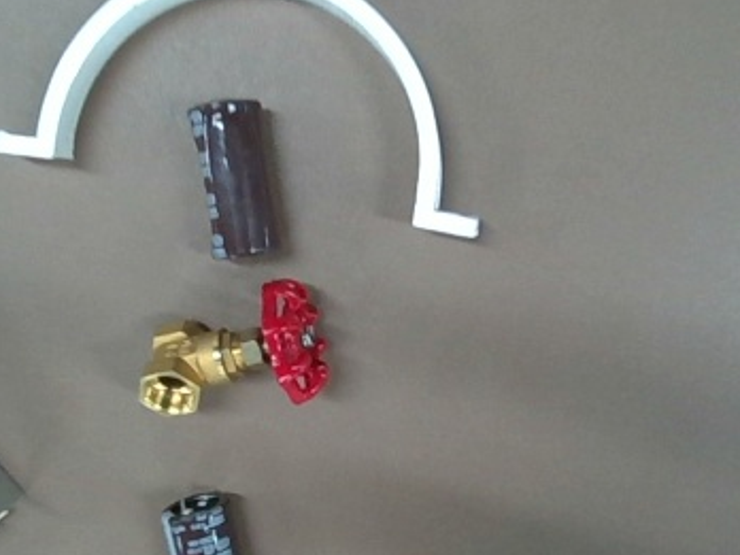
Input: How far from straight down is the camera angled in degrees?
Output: 6
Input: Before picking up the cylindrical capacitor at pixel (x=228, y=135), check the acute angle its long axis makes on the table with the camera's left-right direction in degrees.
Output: 82
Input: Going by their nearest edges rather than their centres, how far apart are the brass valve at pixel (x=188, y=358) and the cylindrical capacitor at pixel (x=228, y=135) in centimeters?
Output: 1.2
